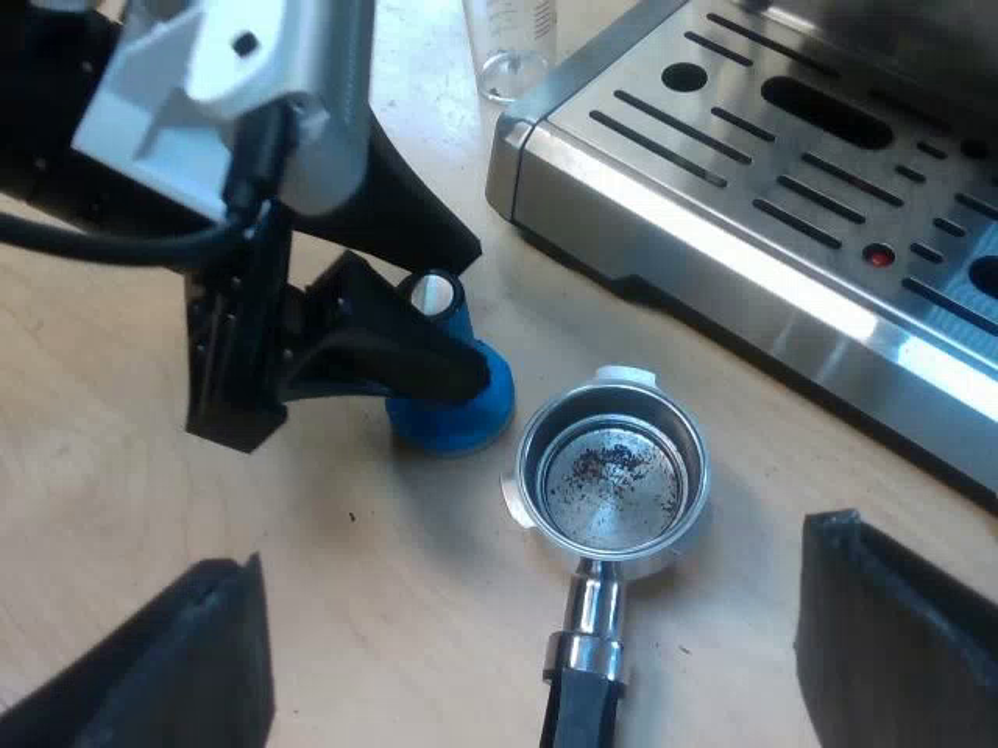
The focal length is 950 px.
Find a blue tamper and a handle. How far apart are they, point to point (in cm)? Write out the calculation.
Blue tamper: pixel (448, 429), depth ≈ 36.0 cm
Handle: pixel (580, 720), depth ≈ 28.0 cm
Gap across the image ≈ 9.3 cm
Depth gap = 36.0 − 28.0 = 8.0 cm
Straight-line distance = √(gap across the image² + depth gap²) = √(9.3² + 8.0²) = 12.3 cm
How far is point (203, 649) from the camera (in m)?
0.09
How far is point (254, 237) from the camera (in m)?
0.26
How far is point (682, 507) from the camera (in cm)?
29.7
